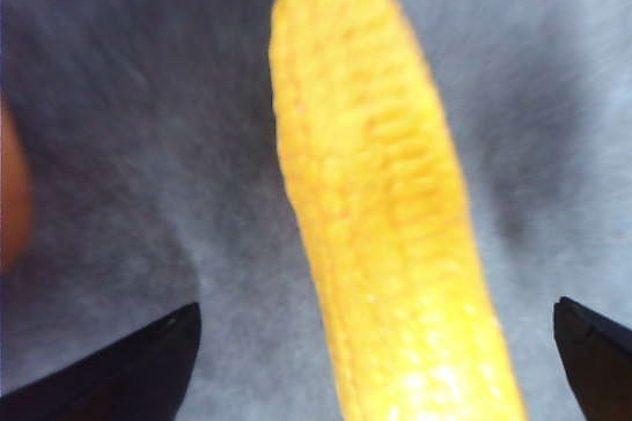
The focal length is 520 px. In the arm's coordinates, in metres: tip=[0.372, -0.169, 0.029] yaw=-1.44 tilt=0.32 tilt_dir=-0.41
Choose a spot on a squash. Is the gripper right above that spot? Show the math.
Squash: at (388, 245)
Spot straight below the gripper: (379, 317)
Error right in the picture ~ -0.001 m
Error up in the picture ~ 0.021 m
Picture right, in the arm's axes = (cos(yaw), sin(yaw)) = (cos(-1.44), sin(-1.44)) = (0.130, -0.991)
Picture up, in the arm's axes = (-sin(yaw), cos(yaw)) = (0.991, 0.130)
Move = error right * picture right + error up * picture up = -0.001 * (0.130, -0.991) + 0.021 * (0.991, 0.130) = (0.021, 0.004) m
Goal = tip + move = (0.372, -0.169) + (0.021, 0.004) = (0.393, -0.165) m
Distance to move = sqrt(0.021**2 + 0.004**2) = 0.021 m
Lined up (within 0.02 m)? 0.021 >= 0.02, so no
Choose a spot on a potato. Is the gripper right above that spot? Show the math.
Potato: at (9, 186)
Spot straight below the gripper: (379, 317)
Error right in the picture ~ -0.073 m
Error up in the picture ~ 0.035 m
Picture right, in the arm's axes = (cos(yaw), sin(yaw)) = (cos(-1.44), sin(-1.44)) = (0.130, -0.991)
Picture up, in the arm's axes = (-sin(yaw), cos(yaw)) = (0.991, 0.130)
Move = error right * picture right + error up * picture up = -0.073 * (0.130, -0.991) + 0.035 * (0.991, 0.130) = (0.025, 0.077) m
Goal = tip + move = (0.372, -0.169) + (0.025, 0.077) = (0.397, -0.092) m
Distance to move = sqrt(0.025**2 + 0.077**2) = 0.081 m
Lined up (within 0.02 m)? 0.081 >= 0.02, so no
